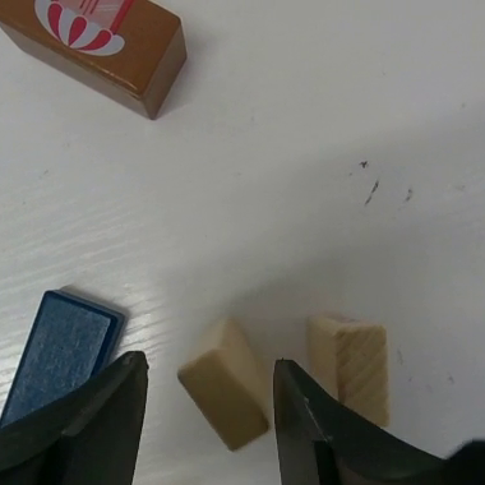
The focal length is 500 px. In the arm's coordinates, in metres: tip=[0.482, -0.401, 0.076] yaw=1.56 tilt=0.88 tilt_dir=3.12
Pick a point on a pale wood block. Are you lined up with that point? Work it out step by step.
Pale wood block: pixel (347, 350)
Where the gripper would land if lowered straight down: (206, 366)
Gap right in the image ~ 0.040 m
Gap up in the image ~ 0.005 m
Image right, in the arm's axes = (cos(yaw), sin(yaw)) = (cos(1.56), sin(1.56)) = (0.011, 1.000)
Image up, in the arm's axes = (-sin(yaw), cos(yaw)) = (-1.000, 0.011)
Move = gap right * image right + gap up * image up = 0.040 * (0.011, 1.000) + 0.005 * (-1.000, 0.011) = (-0.005, 0.040) m
New position = tip + move = (0.482, -0.401) + (-0.005, 0.040) = (0.477, -0.361) m
Length of the move = sqrt((-0.005)**2 + 0.040**2) = 0.040 m
Lined up (within 0.02 m)? 0.040 >= 0.02, so no
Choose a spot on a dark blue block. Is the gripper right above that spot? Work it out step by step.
Dark blue block: pixel (75, 332)
Where the gripper would land if lowered straight down: (206, 366)
Gap right in the image ~ -0.050 m
Gap up in the image ~ 0.007 m
Image right, in the arm's axes = (cos(yaw), sin(yaw)) = (cos(1.56), sin(1.56)) = (0.011, 1.000)
Image up, in the arm's axes = (-sin(yaw), cos(yaw)) = (-1.000, 0.011)
Move = gap right * image right + gap up * image up = -0.050 * (0.011, 1.000) + 0.007 * (-1.000, 0.011) = (-0.008, -0.050) m
New position = tip + move = (0.482, -0.401) + (-0.008, -0.050) = (0.474, -0.451) m
Length of the move = sqrt((-0.008)**2 + (-0.050)**2) = 0.051 m
Lined up (within 0.02 m)? 0.051 >= 0.02, so no
